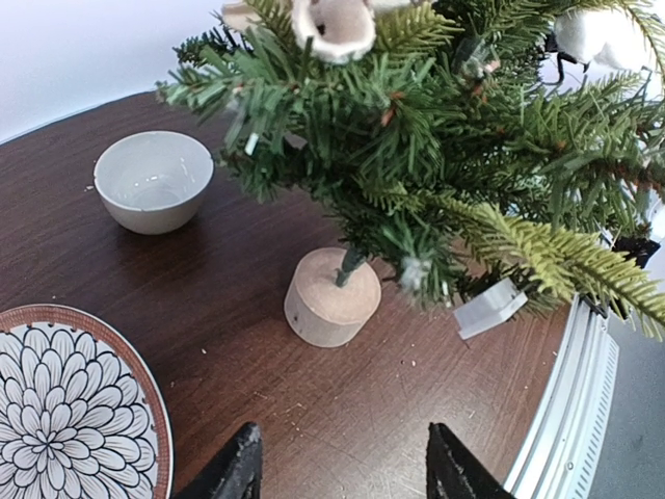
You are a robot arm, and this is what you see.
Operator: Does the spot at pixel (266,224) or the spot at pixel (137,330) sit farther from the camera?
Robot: spot at pixel (266,224)
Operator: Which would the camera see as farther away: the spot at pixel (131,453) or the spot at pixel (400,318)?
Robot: spot at pixel (400,318)
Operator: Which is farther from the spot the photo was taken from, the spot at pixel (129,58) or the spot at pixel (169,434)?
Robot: spot at pixel (129,58)
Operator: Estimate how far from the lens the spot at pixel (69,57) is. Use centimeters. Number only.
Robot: 33.2
